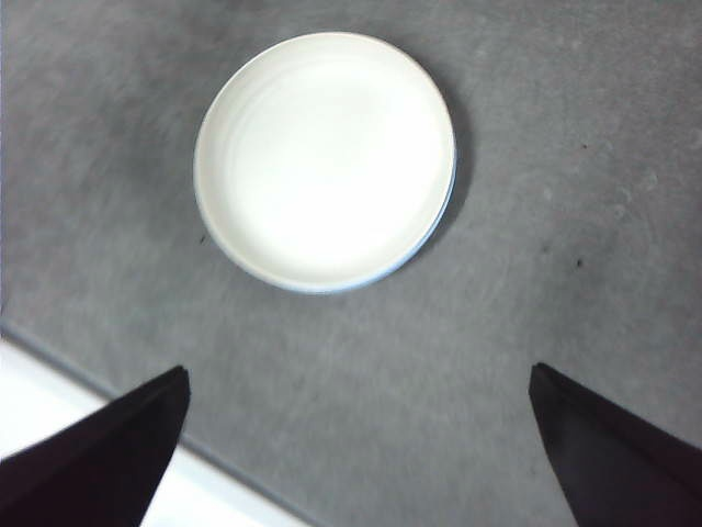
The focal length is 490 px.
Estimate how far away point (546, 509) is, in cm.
33.4
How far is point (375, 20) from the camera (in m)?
0.417
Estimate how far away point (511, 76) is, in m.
0.383
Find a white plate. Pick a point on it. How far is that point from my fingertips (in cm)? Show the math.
Where the fingertips would meet: at (363, 381), depth ~ 12.3 cm
White plate: at (325, 159), depth ~ 39.6 cm
Ahead = object depth - fingertip depth = 39.6 - 12.3 = 27.3 cm
Right of the fingertips ~ -2.9 cm
Down from the fingertips ~ -11.2 cm
Straight-line distance = sqrt(ahead**2 + right**2 + down**2) = sqrt(27.3**2 + (-2.9)**2 + (-11.2)**2) = 29.7 cm
